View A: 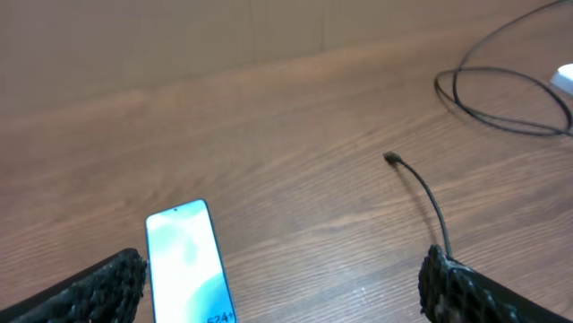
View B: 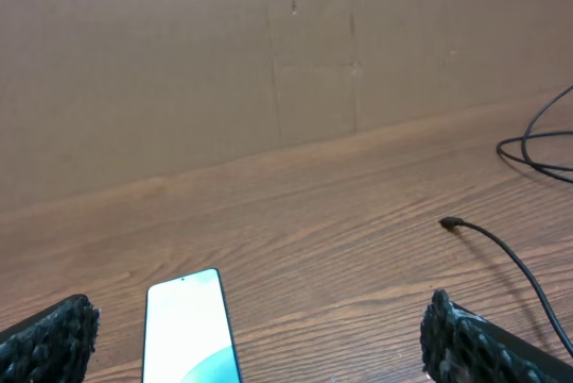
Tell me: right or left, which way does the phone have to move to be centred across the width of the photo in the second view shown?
Right.
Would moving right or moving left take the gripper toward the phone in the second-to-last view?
Left.
